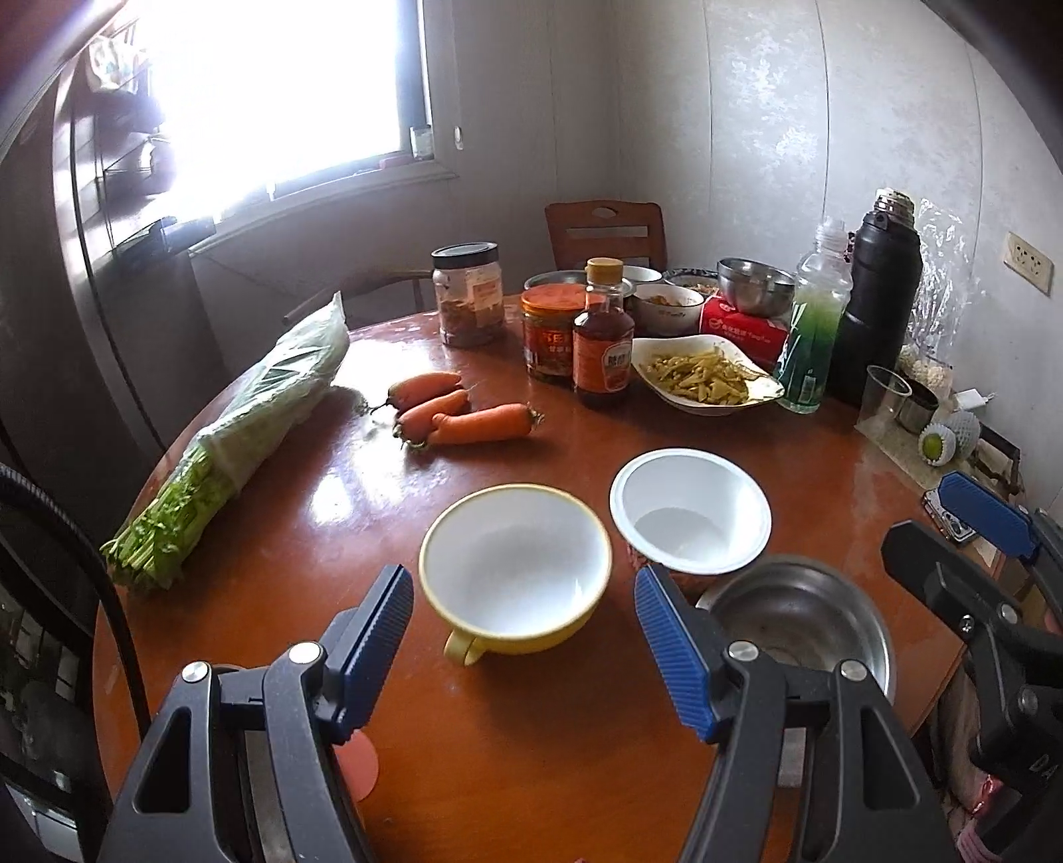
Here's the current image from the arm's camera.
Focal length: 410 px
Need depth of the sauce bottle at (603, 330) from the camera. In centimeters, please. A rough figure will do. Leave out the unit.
37
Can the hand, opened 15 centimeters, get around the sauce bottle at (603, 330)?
Yes
